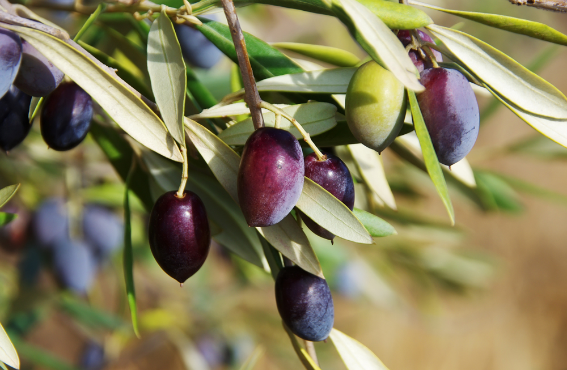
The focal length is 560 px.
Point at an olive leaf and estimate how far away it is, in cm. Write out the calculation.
Pixel: (228, 179)
Edges: (185, 118), (320, 276)
Size in the image = √((320 - 185)² + (276 - 118)²) = 208 px
Physical size ≈ 5.0 cm
Distance from the camera = focal length · physical size / size in the image = 560 · 5.0 / 208 = 13.5 cm
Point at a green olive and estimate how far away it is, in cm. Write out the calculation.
Pixel: (375, 106)
Edges: (372, 60), (379, 152)
Size in the image = √((379 - 372)² + (152 - 60)²) = 92 px
Physical size ≈ 2.0 cm
Distance from the camera = focal length · physical size / size in the image = 560 · 2.0 / 92 = 12.2 cm
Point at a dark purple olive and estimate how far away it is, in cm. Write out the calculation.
Pixel: (270, 177)
Edges: (262, 225), (276, 129)
Size in the image = √((276 - 262)² + (225 - 129)²) = 97 px
Physical size ≈ 2.0 cm
Distance from the camera = focal length · physical size / size in the image = 560 · 2.0 / 97 = 11.5 cm
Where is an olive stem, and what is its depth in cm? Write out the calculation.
Pixel: (297, 126)
Edges: (262, 101), (326, 157)
Size in the image = √((326 - 262)² + (157 - 101)²) = 85 px
Physical size ≈ 1.8 cm
Distance from the camera = focal length · physical size / size in the image = 560 · 1.8 / 85 = 11.9 cm
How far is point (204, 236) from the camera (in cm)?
13.1
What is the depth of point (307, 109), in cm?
14.0
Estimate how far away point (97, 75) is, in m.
0.125
